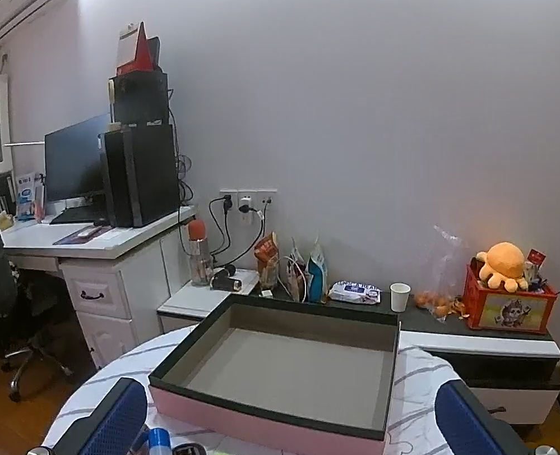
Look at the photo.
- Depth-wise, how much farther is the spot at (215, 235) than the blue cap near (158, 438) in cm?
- Compared with the blue cap near (158, 438), the spot at (215, 235) is farther from the lens by 116.5 centimetres.
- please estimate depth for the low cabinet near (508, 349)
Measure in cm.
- The range from the camera to the low cabinet near (508, 349) is 89.4 centimetres.
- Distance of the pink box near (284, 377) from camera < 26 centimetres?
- No.
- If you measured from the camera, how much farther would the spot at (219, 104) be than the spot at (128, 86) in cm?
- With the spot at (128, 86) set to zero depth, the spot at (219, 104) sits at 21.4 centimetres.
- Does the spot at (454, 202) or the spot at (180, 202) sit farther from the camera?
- Seen from the camera, of the spot at (454, 202) and the spot at (180, 202) the further one is the spot at (180, 202).
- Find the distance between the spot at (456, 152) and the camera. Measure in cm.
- The spot at (456, 152) appears at a camera distance of 110.9 centimetres.
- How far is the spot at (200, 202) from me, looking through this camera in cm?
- The spot at (200, 202) appears at a camera distance of 146.0 centimetres.
